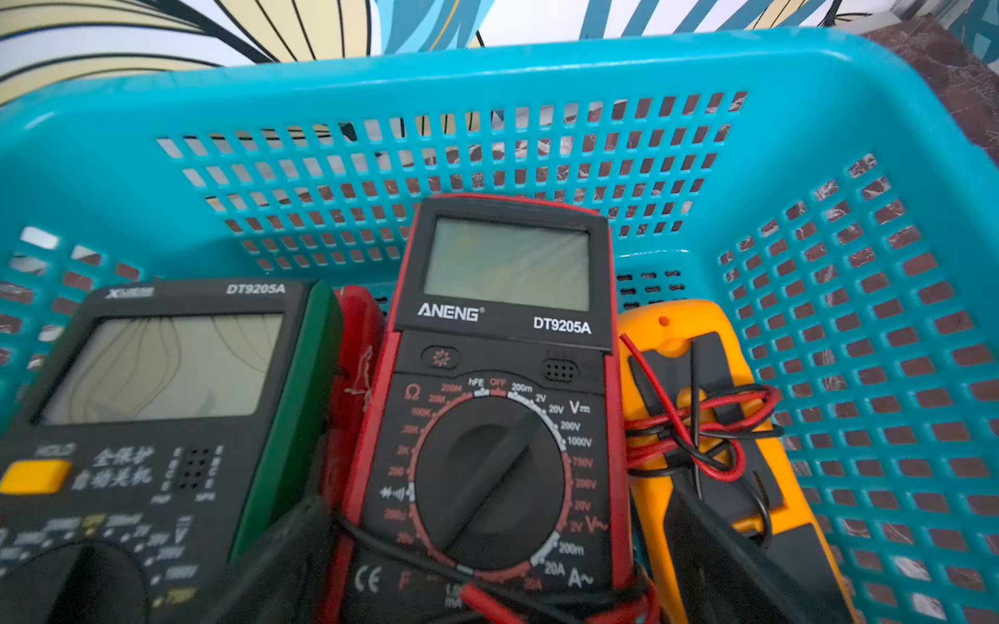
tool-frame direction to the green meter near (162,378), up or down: up
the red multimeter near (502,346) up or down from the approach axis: up
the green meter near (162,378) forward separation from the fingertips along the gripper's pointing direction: 2.7 centimeters
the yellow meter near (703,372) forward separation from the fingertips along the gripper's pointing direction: 6.3 centimeters
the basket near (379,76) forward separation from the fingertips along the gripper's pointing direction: 9.5 centimeters
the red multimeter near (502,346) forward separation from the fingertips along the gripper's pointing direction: 4.0 centimeters
